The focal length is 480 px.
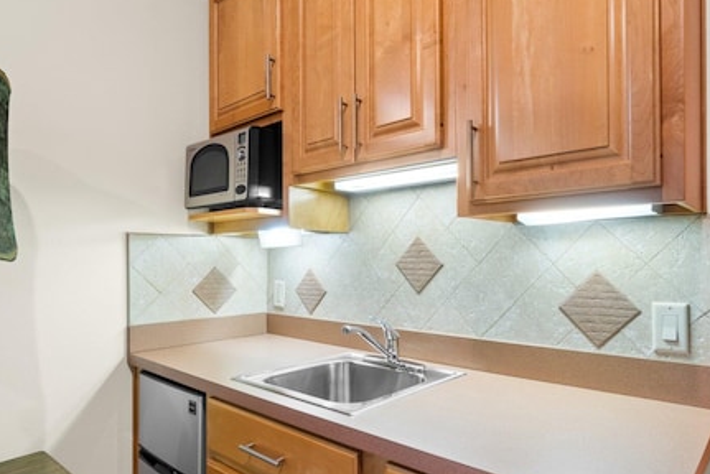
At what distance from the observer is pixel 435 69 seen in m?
1.27

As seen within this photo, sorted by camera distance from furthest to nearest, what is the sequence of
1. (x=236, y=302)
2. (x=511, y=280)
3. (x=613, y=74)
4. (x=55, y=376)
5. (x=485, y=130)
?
(x=236, y=302)
(x=55, y=376)
(x=511, y=280)
(x=485, y=130)
(x=613, y=74)

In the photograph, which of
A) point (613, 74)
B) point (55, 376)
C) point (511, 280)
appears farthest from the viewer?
point (55, 376)

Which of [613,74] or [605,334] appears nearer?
[613,74]

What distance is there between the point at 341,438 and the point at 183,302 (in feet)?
4.02

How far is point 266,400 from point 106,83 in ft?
4.59

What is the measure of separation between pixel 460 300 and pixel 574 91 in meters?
0.75

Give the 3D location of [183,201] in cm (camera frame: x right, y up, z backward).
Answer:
(-72, 14, -207)

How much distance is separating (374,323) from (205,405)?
0.64 m

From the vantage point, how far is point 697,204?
954mm

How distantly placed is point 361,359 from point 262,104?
3.27 ft

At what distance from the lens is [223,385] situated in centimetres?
135

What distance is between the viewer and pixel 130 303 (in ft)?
6.22

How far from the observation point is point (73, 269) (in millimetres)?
1773

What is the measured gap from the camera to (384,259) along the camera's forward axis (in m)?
1.79

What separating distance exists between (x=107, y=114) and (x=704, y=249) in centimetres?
199

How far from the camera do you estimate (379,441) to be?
3.07 feet

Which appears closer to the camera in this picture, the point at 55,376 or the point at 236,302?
the point at 55,376

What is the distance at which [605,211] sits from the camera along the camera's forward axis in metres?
1.14

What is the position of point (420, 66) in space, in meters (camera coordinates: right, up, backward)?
(0.18, 0.46, -1.30)

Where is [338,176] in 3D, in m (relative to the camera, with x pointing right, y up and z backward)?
(-0.05, 0.19, -1.54)

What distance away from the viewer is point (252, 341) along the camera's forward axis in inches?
81.0
